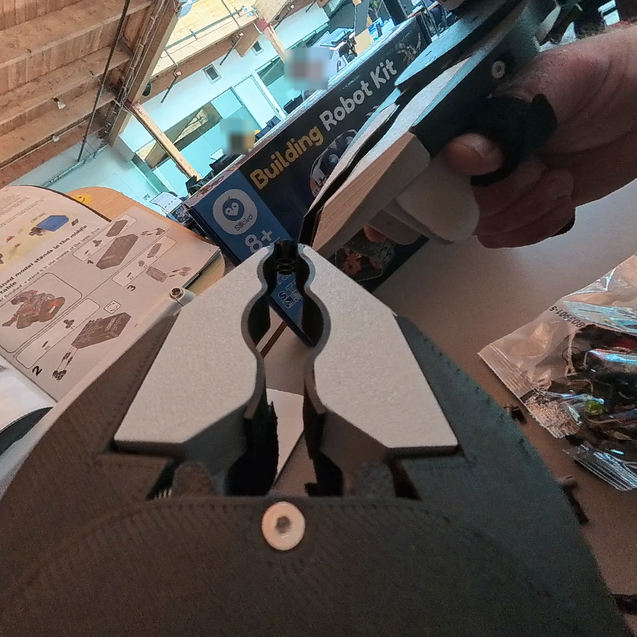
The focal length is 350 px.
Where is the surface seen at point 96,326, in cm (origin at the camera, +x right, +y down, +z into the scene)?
(-18.9, 0.6, 27.9)

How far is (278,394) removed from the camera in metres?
0.411

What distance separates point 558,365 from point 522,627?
0.782ft

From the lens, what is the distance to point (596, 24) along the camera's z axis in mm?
1182

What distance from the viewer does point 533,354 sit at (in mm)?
261

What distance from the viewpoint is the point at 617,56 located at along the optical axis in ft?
0.479

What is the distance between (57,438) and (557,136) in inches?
8.27

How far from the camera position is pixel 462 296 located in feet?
1.165

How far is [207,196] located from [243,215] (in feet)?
0.132

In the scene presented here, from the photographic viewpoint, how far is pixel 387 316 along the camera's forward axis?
0.320 ft

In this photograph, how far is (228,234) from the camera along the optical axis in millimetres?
346

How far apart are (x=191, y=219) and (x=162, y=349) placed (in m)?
4.314

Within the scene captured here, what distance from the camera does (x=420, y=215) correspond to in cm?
15.1

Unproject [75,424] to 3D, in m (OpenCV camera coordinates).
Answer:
(-0.047, 0.020, 0.065)

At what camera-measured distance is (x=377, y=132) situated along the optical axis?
16.7cm

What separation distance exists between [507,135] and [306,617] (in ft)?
0.514

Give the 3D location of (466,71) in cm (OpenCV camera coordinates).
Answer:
(5.4, -9.2, 12.6)

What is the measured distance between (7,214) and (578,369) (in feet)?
1.791
